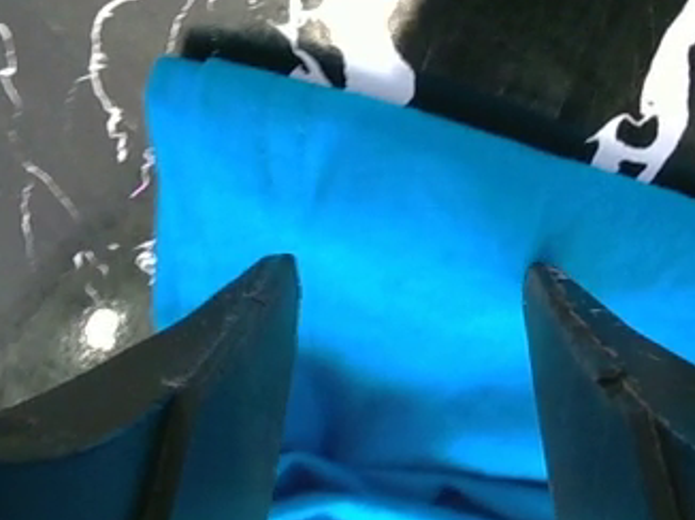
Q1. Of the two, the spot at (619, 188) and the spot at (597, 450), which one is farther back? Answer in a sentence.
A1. Of the two, the spot at (619, 188) and the spot at (597, 450), the farther is the spot at (619, 188).

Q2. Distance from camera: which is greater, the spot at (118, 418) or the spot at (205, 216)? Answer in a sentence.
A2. For the spot at (118, 418) versus the spot at (205, 216), the deeper object is the spot at (205, 216).

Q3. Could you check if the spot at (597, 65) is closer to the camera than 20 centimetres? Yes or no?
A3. Yes.

